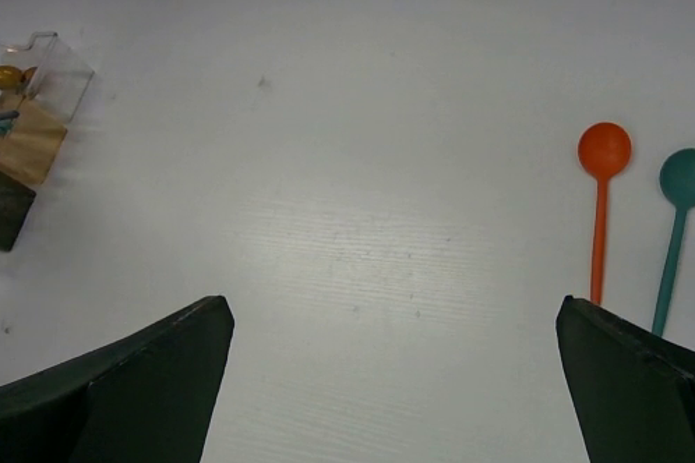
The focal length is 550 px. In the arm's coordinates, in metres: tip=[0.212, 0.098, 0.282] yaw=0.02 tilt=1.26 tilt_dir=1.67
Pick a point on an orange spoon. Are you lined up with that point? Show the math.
Orange spoon: at (604, 147)
Where the gripper would land if lowered straight down: (486, 405)
Offset right in the image ≈ 0.108 m
Offset up in the image ≈ 0.196 m
Image right, in the arm's axes = (cos(yaw), sin(yaw)) = (cos(0.02), sin(0.02)) = (1.000, 0.020)
Image up, in the arm's axes = (-sin(yaw), cos(yaw)) = (-0.020, 1.000)
Move = offset right * image right + offset up * image up = 0.108 * (1.000, 0.020) + 0.196 * (-0.020, 1.000) = (0.104, 0.198) m
New position = tip + move = (0.212, 0.098) + (0.104, 0.198) = (0.316, 0.296) m
Distance to move = sqrt(0.104^2 + 0.198^2) = 0.224 m
Lined up (within 0.02 m)? 0.224 >= 0.02, so no
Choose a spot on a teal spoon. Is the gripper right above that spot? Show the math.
Teal spoon: at (691, 175)
Where the gripper would land if lowered straight down: (486, 405)
Offset right in the image ≈ 0.166 m
Offset up in the image ≈ 0.163 m
Image right, in the arm's axes = (cos(yaw), sin(yaw)) = (cos(0.02), sin(0.02)) = (1.000, 0.020)
Image up, in the arm's axes = (-sin(yaw), cos(yaw)) = (-0.020, 1.000)
Move = offset right * image right + offset up * image up = 0.166 * (1.000, 0.020) + 0.163 * (-0.020, 1.000) = (0.163, 0.166) m
New position = tip + move = (0.212, 0.098) + (0.163, 0.166) = (0.375, 0.264) m
Distance to move = sqrt(0.163^2 + 0.166^2) = 0.233 m
Lined up (within 0.02 m)? 0.233 >= 0.02, so no
